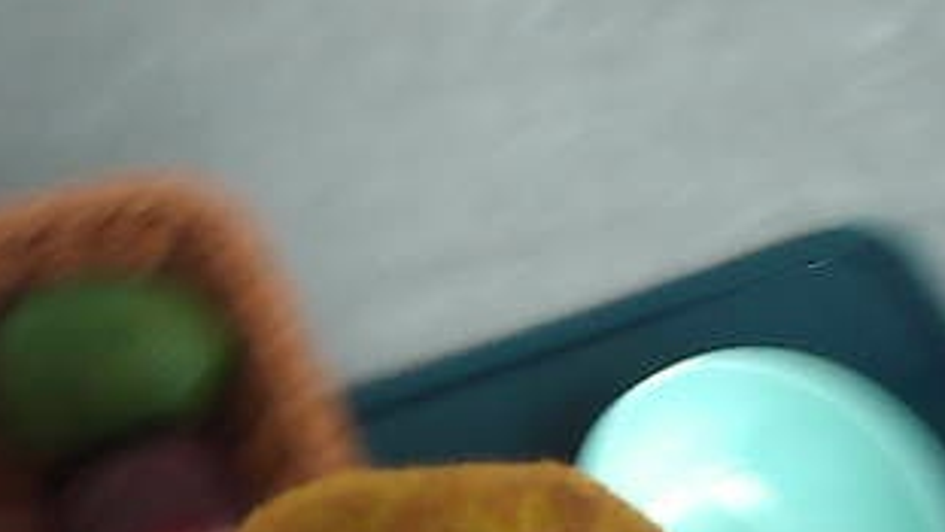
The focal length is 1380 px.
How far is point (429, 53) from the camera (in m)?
0.551
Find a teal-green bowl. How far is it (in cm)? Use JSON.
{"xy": [821, 518], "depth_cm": 47.1}
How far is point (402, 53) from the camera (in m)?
0.549
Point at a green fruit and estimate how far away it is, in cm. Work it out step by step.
Location: (92, 360)
Edge pixels: (83, 281), (125, 433)
Apparent size = sqrt((125 - 83)^2 + (433 - 281)^2) = 158 px
Real size ≈ 4.7 cm
Depth = focal length * real size / apparent size = 1380 * 4.7 / 158 = 41.1 cm
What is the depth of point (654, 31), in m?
0.573
